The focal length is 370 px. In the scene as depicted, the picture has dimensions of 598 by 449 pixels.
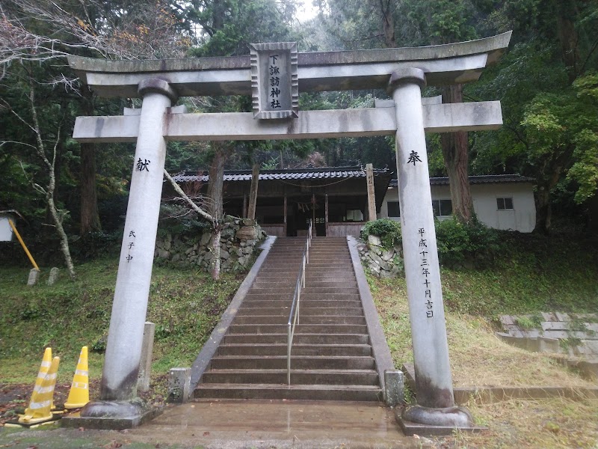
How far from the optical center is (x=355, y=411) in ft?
18.5

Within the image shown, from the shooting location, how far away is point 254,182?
582 inches

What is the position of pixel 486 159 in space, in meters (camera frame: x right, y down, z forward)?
(9.11, -3.13, 18.06)

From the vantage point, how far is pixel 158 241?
14336 mm

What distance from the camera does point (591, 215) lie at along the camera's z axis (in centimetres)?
1798

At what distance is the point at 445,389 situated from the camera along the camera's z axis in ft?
16.3

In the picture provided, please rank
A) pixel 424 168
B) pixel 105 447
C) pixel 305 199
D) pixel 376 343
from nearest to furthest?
pixel 105 447
pixel 424 168
pixel 376 343
pixel 305 199

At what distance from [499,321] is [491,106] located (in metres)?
7.81

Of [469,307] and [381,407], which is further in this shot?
[469,307]

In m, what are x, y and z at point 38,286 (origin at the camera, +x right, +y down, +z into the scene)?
(-8.86, 2.10, 12.68)

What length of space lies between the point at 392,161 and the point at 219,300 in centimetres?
2074

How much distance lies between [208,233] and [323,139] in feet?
18.6

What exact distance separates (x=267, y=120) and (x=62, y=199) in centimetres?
1733

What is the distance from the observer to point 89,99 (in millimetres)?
14062

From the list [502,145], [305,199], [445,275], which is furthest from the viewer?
[305,199]

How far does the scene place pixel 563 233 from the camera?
16406 millimetres

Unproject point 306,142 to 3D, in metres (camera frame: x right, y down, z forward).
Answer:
(0.29, -3.02, 13.74)

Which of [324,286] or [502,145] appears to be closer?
[324,286]

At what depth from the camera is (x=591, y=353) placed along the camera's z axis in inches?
384

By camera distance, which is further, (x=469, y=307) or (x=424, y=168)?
(x=469, y=307)

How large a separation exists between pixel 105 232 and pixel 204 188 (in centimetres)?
504

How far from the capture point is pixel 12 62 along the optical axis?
1182 cm

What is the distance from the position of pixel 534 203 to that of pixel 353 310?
1685cm
